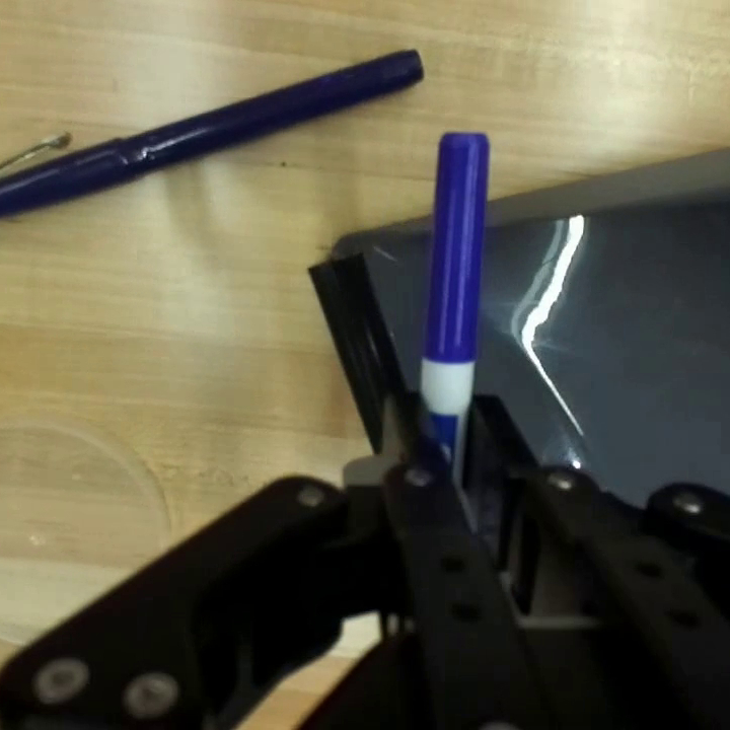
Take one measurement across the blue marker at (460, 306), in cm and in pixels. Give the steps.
True span ~ 1.1 cm
Edge pixels: (428, 304), (478, 308)
Span in pixels = sqrt((478 - 428)**2 + (308 - 304)**2) = 50 px
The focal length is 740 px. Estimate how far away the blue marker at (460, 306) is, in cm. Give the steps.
Depth = focal length * true span / span in pixels = 740 * 1.1 / 50 = 16.3 cm
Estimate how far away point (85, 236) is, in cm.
21.2
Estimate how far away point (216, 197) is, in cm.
20.9
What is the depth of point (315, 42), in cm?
19.8
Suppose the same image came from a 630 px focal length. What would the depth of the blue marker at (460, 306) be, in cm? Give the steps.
Depth = focal length * true span / span in pixels = 630 * 1.1 / 50 = 13.9 cm
